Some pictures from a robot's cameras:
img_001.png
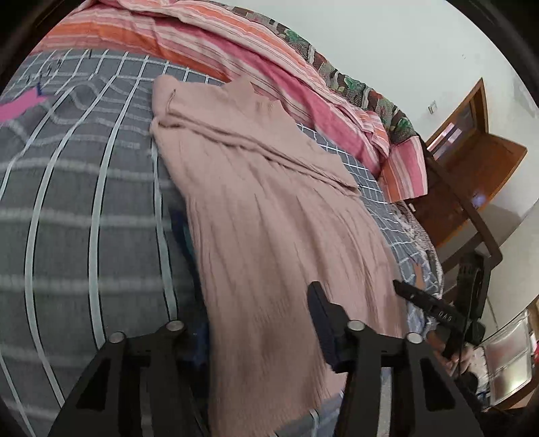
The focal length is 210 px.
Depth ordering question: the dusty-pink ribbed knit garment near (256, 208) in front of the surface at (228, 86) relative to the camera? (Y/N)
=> Y
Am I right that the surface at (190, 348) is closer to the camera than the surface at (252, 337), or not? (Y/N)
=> Y
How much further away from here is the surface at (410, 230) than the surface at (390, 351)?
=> 21.0 inches, approximately.
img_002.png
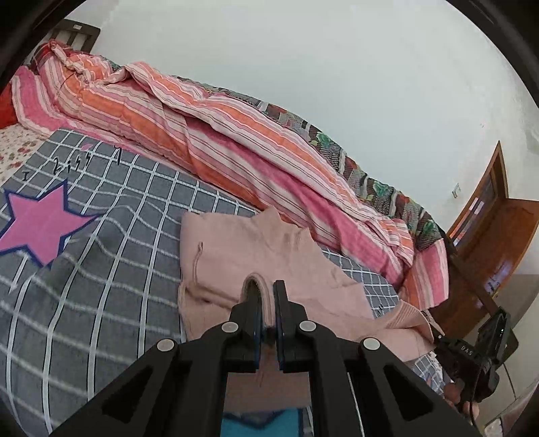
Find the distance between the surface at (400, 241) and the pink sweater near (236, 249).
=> About 22.7 inches, straight-line.
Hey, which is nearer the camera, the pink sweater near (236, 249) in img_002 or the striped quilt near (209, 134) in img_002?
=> the pink sweater
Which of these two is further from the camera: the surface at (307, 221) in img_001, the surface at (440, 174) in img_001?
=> That's the surface at (440, 174) in img_001.
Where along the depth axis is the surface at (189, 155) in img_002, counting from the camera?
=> Around 15.3 inches.
